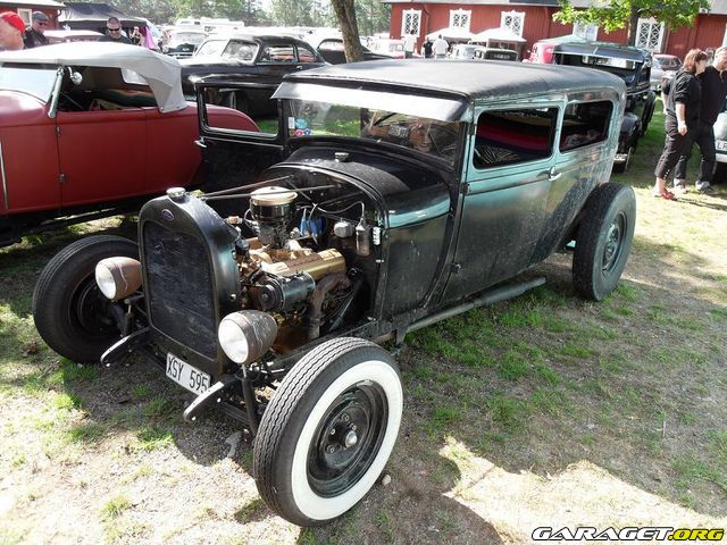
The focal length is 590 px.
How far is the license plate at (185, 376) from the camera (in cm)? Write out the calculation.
Opposite edges: (166, 361), (210, 386)
Physical size: about 19.7 cm
Size in pixels = sqrt((210 - 166)^2 + (386 - 361)^2) = 51 px
Distance = focal length * physical size / size in pixels = 590 * 19.7 / 51 = 227.9 cm
